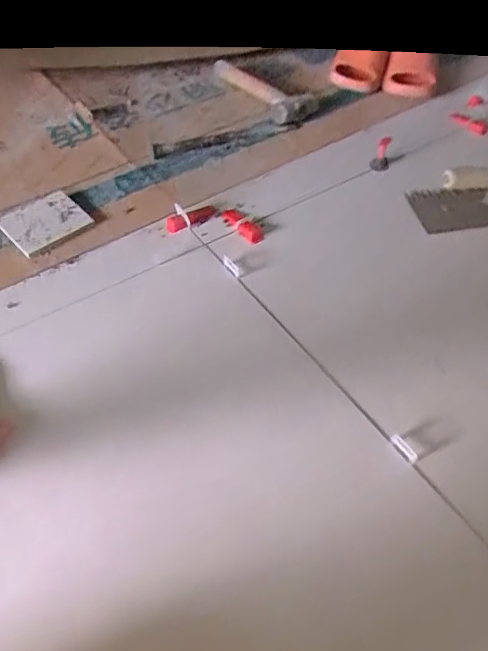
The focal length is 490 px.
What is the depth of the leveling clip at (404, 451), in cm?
56.2
